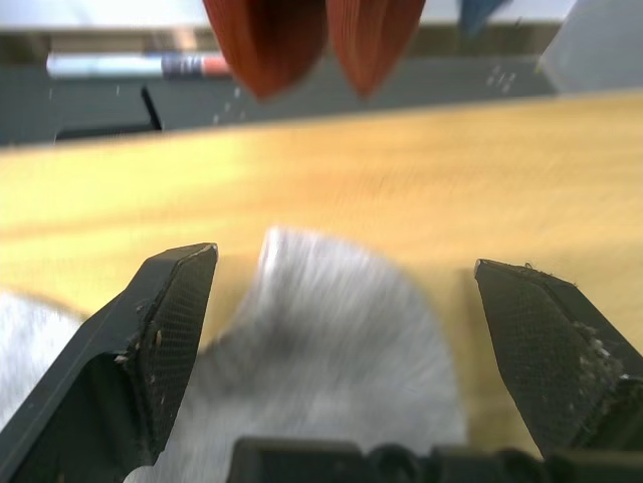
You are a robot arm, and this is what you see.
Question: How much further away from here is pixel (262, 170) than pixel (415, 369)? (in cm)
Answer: Just about 2.9 cm.

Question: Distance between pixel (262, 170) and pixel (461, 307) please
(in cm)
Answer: About 7.1 cm.

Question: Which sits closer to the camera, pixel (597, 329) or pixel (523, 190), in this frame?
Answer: It looks like pixel (597, 329) is nearer.

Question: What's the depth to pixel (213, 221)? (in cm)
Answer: About 11.7 cm.

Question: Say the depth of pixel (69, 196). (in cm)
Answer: 12.1 cm or so.

